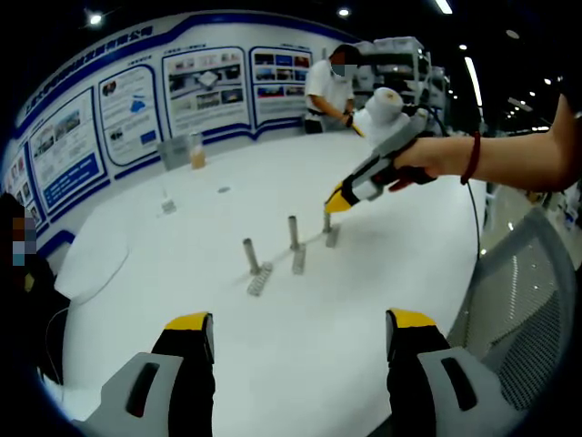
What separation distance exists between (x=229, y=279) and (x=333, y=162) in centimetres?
58.1

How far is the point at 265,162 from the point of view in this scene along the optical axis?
74.7 centimetres

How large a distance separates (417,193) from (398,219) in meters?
0.18

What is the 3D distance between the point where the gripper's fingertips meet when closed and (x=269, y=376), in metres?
0.10

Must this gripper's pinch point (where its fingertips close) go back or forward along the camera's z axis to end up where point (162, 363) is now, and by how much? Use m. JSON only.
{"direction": "back", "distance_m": 0.068}

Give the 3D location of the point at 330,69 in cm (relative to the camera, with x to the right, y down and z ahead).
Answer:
(27.6, -122.4, 116.3)

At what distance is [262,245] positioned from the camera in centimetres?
32.1

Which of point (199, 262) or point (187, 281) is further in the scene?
point (199, 262)

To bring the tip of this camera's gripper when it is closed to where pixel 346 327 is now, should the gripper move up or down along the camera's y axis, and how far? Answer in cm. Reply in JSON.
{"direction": "down", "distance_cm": 5.9}

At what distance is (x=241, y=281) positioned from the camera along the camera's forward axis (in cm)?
25.8

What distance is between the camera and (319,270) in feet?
0.88

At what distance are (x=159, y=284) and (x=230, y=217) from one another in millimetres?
210

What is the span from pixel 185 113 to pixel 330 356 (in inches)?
89.98

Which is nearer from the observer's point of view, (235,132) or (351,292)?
(351,292)

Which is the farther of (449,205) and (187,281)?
(449,205)

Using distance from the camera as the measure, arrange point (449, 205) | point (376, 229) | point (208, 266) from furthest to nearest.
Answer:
1. point (449, 205)
2. point (376, 229)
3. point (208, 266)

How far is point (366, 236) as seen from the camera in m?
0.32

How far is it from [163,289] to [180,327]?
22.8 centimetres

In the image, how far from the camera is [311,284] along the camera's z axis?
24.8 centimetres

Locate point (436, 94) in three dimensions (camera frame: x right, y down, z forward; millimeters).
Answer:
(2368, -2166, 2026)

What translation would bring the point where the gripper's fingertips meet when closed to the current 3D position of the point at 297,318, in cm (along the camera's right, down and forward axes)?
(-0.1, 5.2, 9.1)

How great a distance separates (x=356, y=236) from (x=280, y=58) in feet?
8.61

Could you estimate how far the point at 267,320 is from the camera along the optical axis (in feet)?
0.67

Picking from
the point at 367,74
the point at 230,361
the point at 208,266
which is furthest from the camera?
the point at 367,74

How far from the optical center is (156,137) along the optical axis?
1506 millimetres

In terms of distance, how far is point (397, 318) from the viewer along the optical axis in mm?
86

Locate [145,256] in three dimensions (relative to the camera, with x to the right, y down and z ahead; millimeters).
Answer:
(-311, 68, 305)
